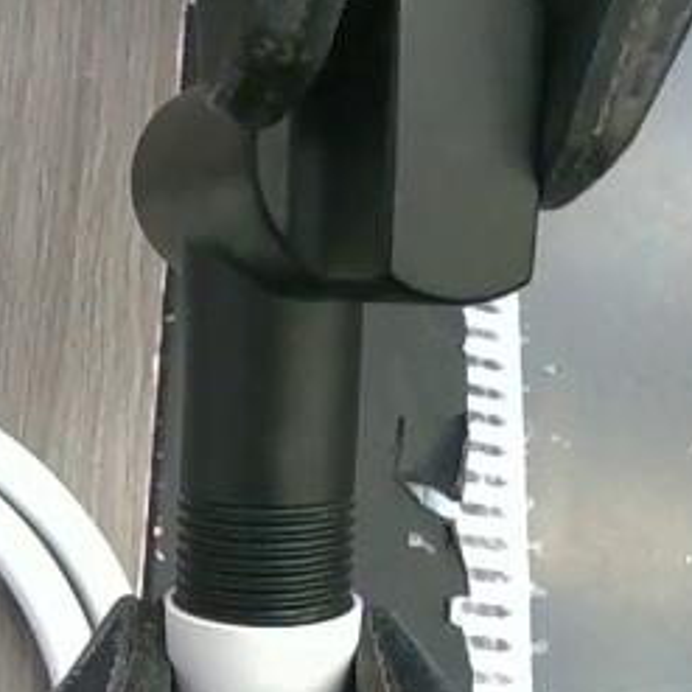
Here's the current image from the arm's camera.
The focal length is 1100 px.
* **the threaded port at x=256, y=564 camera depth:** 11.3 cm.
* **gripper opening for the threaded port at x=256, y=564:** 1.2 cm.
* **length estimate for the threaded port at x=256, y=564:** 1.9 cm.
